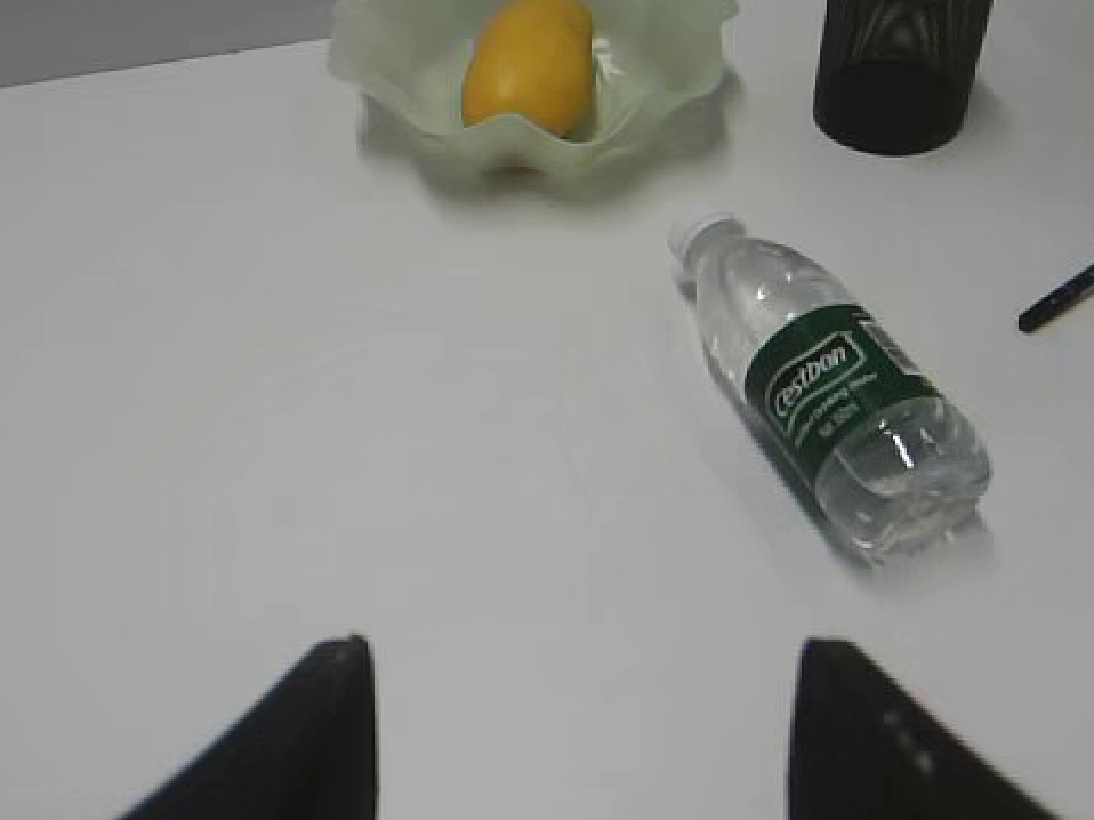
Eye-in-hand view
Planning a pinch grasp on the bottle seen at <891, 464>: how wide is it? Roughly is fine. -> approx. 57mm
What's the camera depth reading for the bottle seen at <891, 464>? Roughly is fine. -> approx. 392mm
